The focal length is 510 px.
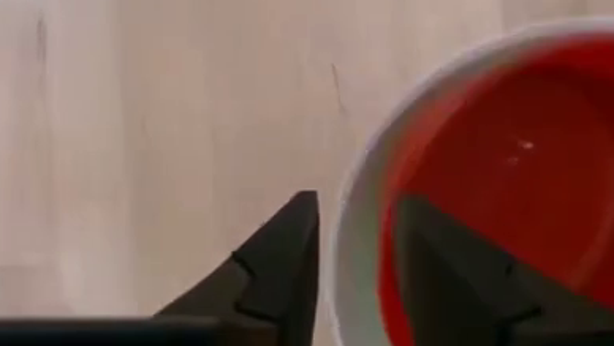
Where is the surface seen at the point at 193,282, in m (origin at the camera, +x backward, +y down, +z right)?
(-0.250, 0.052, -0.054)

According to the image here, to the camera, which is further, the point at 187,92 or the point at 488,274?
the point at 187,92

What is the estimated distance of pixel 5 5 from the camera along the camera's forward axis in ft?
0.91

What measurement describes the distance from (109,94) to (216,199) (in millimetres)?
80

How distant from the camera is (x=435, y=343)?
0.273 feet

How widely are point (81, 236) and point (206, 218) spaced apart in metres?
0.07

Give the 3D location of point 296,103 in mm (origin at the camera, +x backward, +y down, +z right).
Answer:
(-232, -32, -5)

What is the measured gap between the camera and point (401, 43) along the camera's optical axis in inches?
8.58

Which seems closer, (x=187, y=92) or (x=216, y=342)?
(x=216, y=342)

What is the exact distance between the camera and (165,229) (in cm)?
25.4

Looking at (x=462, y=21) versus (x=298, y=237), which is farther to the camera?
(x=462, y=21)

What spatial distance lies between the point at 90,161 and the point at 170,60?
68mm

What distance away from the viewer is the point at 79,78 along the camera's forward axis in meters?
0.27

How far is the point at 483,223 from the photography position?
0.594 ft

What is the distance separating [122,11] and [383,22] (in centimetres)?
13.4

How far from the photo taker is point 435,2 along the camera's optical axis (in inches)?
8.38

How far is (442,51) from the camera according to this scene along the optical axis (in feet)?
0.70
